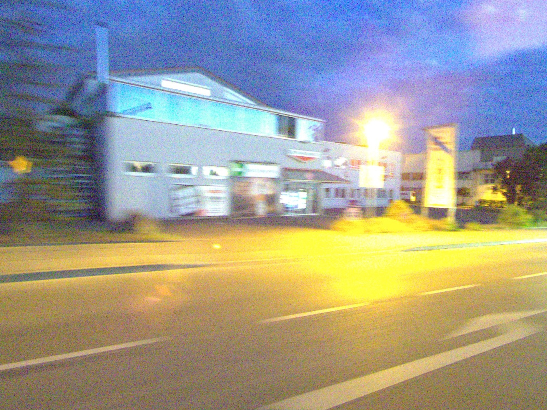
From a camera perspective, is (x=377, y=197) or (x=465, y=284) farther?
(x=377, y=197)

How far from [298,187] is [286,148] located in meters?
4.40

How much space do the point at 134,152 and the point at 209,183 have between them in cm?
448

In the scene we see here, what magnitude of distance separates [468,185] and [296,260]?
2626 inches

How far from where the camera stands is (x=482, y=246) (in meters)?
12.6

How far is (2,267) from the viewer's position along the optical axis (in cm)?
627

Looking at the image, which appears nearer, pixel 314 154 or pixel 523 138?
pixel 314 154

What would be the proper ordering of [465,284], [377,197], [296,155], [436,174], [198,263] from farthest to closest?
[377,197], [296,155], [436,174], [198,263], [465,284]

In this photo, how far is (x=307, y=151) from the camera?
80.7 ft

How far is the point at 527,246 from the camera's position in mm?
12954

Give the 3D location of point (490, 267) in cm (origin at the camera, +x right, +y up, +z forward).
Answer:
(547, -151, 843)

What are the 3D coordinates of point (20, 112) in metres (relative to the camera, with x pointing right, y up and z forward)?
(-5.61, 1.98, 7.52)

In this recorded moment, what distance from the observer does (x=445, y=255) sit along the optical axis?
1027cm

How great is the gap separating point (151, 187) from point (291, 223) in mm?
7910

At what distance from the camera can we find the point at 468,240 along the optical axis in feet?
43.0

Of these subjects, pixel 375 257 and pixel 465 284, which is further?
pixel 375 257

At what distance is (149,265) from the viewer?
7.02 metres

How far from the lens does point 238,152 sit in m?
21.2

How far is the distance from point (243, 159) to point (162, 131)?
17.3 feet

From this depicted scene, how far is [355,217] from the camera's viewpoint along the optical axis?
1341cm

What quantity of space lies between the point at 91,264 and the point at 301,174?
18617mm

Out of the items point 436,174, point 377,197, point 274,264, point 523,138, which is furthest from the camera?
point 523,138

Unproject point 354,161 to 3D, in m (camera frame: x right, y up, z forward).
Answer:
(8.92, 4.63, 37.16)
